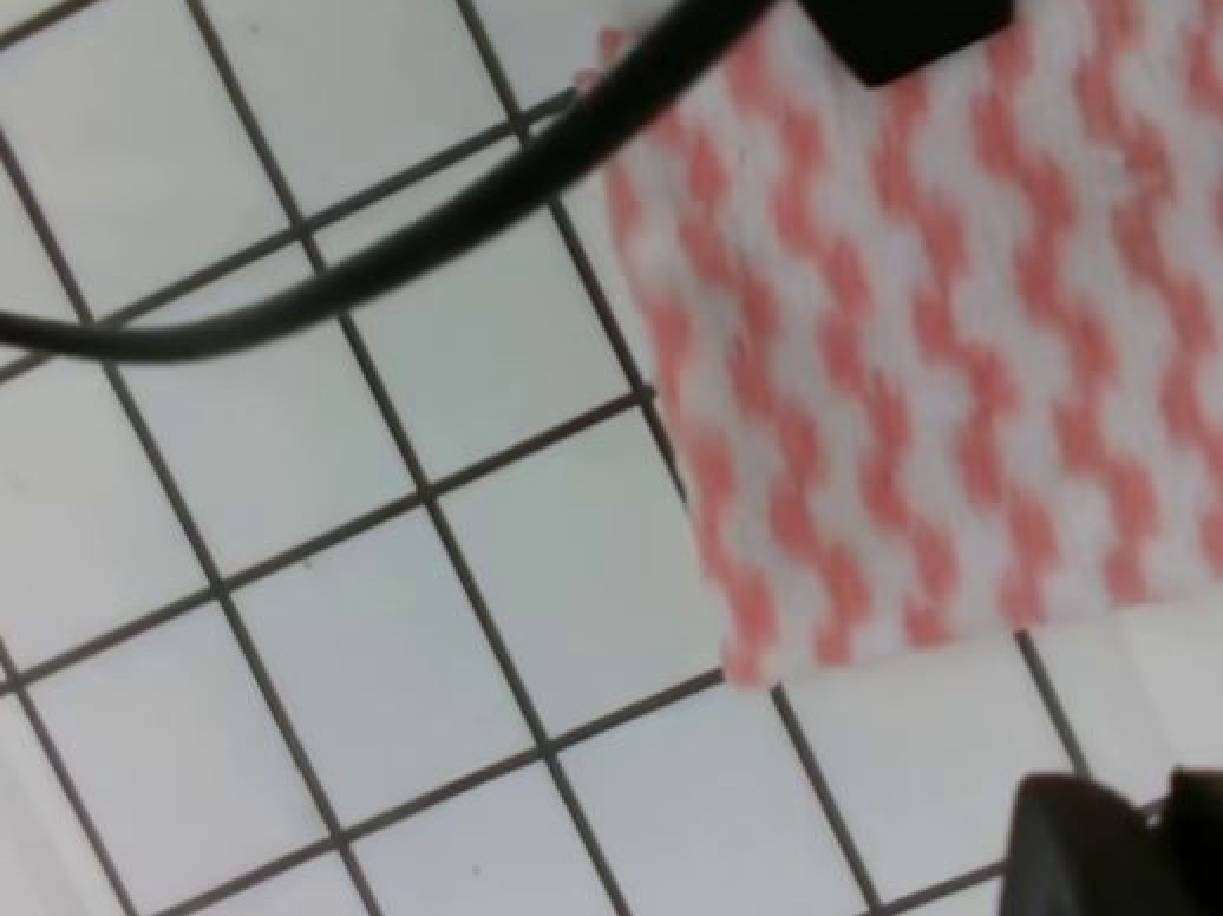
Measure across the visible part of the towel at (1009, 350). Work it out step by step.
True size: about 9.2 cm
Edges: (949, 57), (1064, 616)
Size in the image = sqrt((1064 - 949)^2 + (616 - 57)^2) = 571 px
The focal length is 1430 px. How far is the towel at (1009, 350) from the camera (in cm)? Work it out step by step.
Distance = focal length * true size / size in the image = 1430 * 9.2 / 571 = 23.0 cm
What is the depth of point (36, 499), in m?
0.25
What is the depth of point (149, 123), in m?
0.24
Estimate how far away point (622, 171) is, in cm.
23.3
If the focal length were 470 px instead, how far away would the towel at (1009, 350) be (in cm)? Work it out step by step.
Distance = focal length * true size / size in the image = 470 * 9.2 / 571 = 7.6 cm
